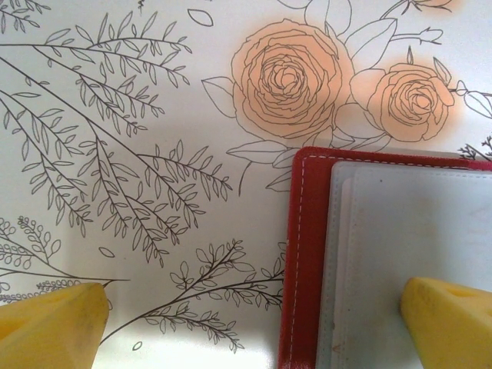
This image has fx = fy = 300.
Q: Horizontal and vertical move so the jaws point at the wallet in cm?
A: 3.8 centimetres to the right; 2.2 centimetres up
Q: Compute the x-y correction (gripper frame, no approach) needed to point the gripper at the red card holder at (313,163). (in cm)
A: 1.8 centimetres to the right; 3.7 centimetres up
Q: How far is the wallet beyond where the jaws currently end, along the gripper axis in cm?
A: approximately 0.9 centimetres
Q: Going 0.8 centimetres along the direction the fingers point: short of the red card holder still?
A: yep
